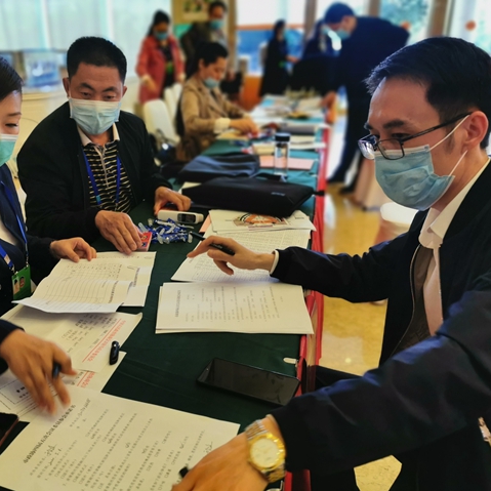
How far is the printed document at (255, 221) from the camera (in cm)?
157.6
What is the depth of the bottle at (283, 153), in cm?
208.1
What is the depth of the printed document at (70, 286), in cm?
116.2
